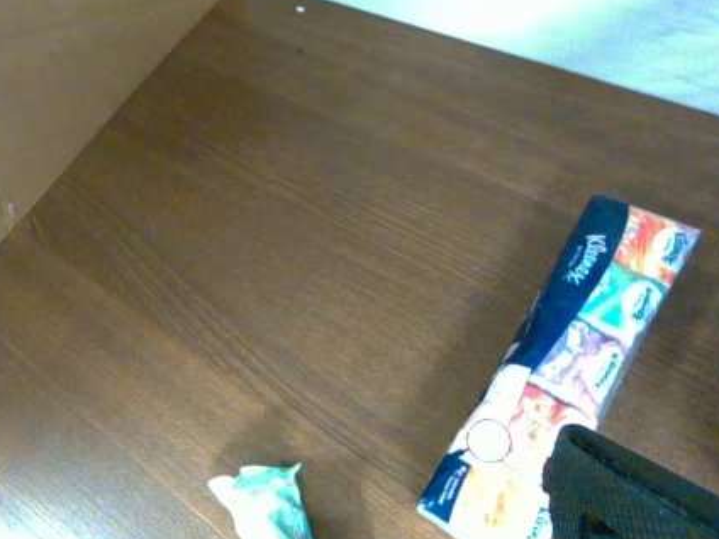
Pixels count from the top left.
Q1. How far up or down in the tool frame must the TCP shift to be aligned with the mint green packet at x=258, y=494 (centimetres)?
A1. Down: 23.5 cm.

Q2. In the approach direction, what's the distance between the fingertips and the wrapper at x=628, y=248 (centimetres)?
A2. ~28.0 cm.

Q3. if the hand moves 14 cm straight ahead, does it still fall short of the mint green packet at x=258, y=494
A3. Yes.

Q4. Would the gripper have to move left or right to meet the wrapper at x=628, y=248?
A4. Right.

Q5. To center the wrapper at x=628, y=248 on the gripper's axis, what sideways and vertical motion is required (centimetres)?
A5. Right: 24.4 cm, down: 8.7 cm.

